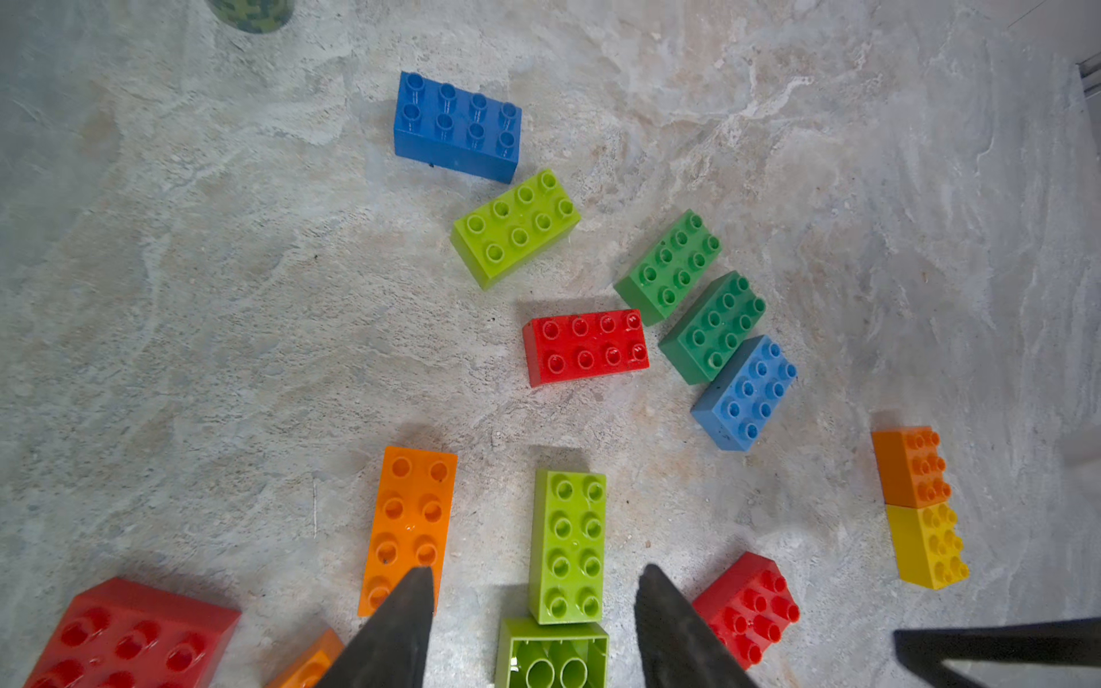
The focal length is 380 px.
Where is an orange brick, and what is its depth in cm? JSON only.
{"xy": [418, 474], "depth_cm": 16.3}
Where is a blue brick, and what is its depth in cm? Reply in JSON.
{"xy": [456, 130], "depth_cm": 19.3}
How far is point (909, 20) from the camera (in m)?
0.37
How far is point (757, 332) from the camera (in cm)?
25.5
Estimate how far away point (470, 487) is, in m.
0.19
